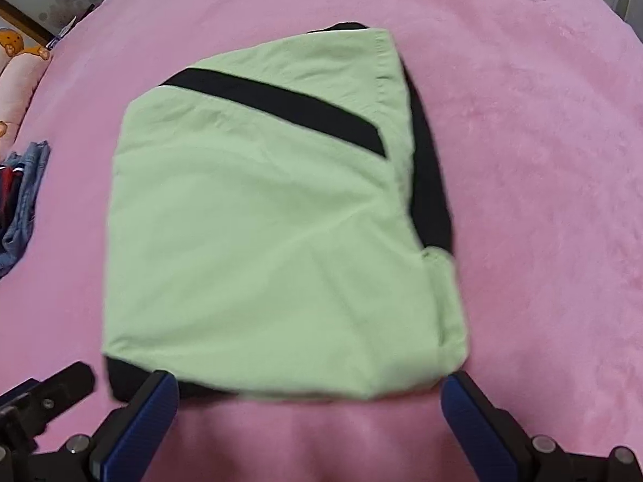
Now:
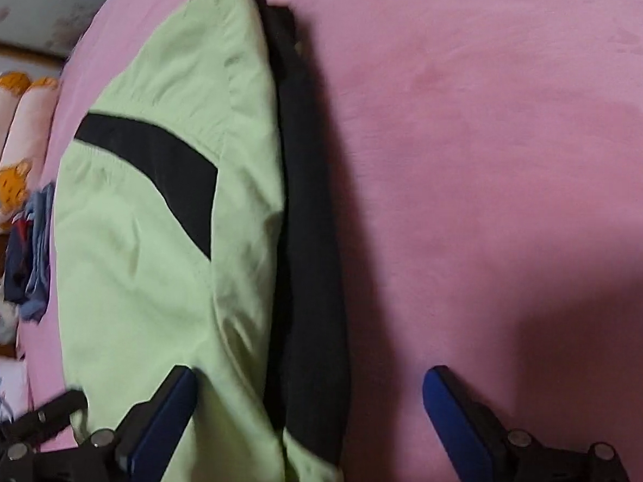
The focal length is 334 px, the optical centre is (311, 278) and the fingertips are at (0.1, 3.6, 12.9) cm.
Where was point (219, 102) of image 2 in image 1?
[368, 95]
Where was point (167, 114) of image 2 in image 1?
[315, 90]
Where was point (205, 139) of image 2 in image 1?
[360, 111]
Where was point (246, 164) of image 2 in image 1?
[395, 128]
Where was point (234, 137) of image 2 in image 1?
[384, 115]
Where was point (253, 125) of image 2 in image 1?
[396, 113]
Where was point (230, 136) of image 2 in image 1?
[381, 114]
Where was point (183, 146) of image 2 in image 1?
[340, 111]
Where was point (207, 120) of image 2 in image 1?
[358, 102]
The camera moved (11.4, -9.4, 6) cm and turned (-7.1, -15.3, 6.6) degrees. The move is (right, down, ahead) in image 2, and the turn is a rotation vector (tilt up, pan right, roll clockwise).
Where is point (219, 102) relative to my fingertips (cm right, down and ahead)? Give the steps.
In image 1: (368, 95)
Lens distortion: too large to triangulate
Depth by eye ≈ 12.6 cm
Right of the camera ≈ -4.0 cm
Down from the camera ≈ -7.6 cm
Offset = (right, down, depth) − fingertips = (-4.0, -7.6, 12.6) − (0.1, 3.6, 12.9) = (-4.1, -11.2, -0.3) cm
Between the fingers? no
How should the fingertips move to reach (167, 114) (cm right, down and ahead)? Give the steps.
In image 1: (315, 90)
Lens distortion: too large to triangulate
Depth by eye ≈ 15.0 cm
Right of the camera ≈ -7.7 cm
Down from the camera ≈ -8.7 cm
Offset = (right, down, depth) − fingertips = (-7.7, -8.7, 15.0) − (0.1, 3.6, 12.9) = (-7.8, -12.3, 2.1) cm
Between the fingers? no
